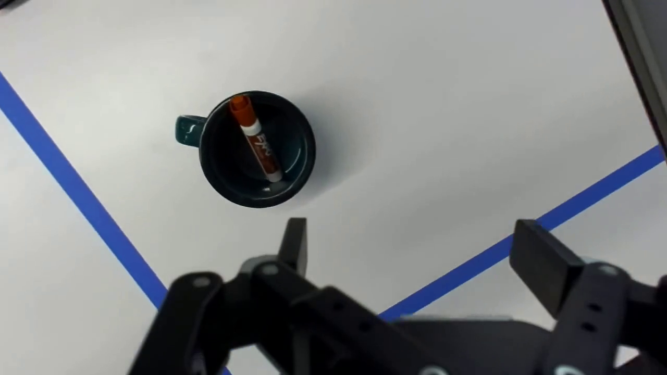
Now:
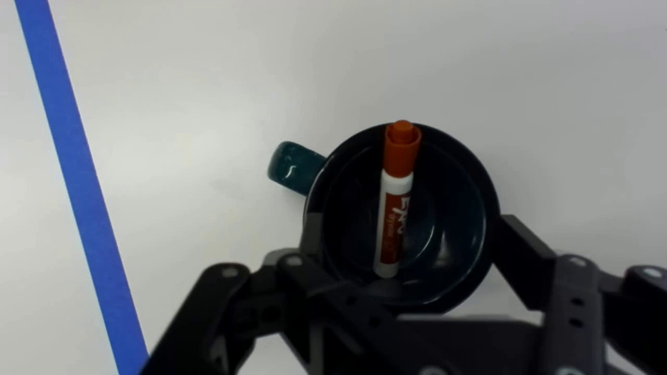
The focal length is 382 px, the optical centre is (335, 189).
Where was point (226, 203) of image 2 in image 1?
[163, 160]
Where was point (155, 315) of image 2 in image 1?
[144, 240]
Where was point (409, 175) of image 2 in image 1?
[255, 123]
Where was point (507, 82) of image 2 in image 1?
[330, 27]
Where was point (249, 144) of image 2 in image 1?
[164, 116]
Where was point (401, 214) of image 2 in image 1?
[262, 145]
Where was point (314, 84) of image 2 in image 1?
[196, 62]
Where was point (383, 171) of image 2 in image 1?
[240, 124]
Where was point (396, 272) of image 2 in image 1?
[281, 177]
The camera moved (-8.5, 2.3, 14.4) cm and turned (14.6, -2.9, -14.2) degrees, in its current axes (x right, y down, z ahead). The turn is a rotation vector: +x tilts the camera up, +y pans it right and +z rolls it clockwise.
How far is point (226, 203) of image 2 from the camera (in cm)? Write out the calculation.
Same point in image 1: (163, 160)
Lens distortion: small
With the camera's turn undone = (163, 160) rotated by (-14.6, 2.9, 14.2) degrees = (186, 218)
Shift in x = 186 - 226 = -40 px
Pixels from centre = 186 - 335 = -149 px
Depth = (focal length * move right - pixels from centre * move ahead) / shift = (382 * (-8.5) - (-149) * 14.4) / (-40) = (-3247 - (-2145.6)) / (-40) = -1101.4 / (-40) = 27.5 cm
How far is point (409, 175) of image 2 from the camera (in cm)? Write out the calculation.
Same point in image 1: (255, 123)
Lens distortion: small
With the camera's turn undone = (255, 123) rotated by (-14.6, 2.9, 14.2) degrees = (282, 205)
Shift in x = 282 - 409 = -127 px
Pixels from centre = 282 - 335 = -53 px
Depth = (focal length * move right - pixels from centre * move ahead) / shift = (382 * (-8.5) - (-53) * 14.4) / (-127) = (-3247 - (-763.2)) / (-127) = -2483.8 / (-127) = 19.6 cm
